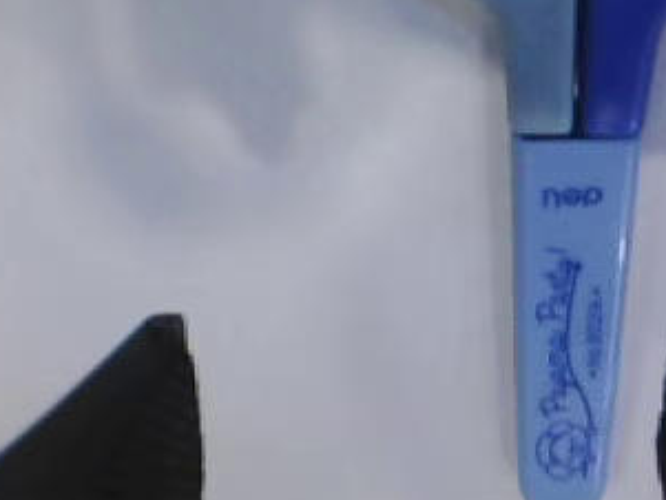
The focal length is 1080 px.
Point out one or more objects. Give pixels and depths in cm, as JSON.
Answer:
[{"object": "blue scissors", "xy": [580, 144], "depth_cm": 14.9}]

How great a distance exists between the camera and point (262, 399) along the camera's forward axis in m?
0.18

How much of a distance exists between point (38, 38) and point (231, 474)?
80mm

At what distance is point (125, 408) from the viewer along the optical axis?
3.91 inches

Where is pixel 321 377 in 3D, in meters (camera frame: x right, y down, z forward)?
(-0.002, 0.020, 0.182)

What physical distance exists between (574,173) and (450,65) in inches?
0.93

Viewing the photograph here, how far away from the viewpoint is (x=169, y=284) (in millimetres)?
176

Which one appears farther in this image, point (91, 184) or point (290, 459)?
point (290, 459)

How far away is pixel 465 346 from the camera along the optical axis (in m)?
0.18

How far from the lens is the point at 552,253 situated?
0.16 meters

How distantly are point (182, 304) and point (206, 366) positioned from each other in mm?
12

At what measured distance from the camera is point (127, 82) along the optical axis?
0.16 m

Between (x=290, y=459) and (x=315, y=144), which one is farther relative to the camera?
(x=290, y=459)

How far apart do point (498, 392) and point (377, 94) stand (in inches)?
2.16

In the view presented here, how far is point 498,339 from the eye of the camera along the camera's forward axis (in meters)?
0.17

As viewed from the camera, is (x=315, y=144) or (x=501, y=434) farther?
(x=501, y=434)

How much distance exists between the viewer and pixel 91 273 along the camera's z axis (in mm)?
177

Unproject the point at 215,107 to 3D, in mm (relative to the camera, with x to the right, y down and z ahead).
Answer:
(-17, -21, 161)
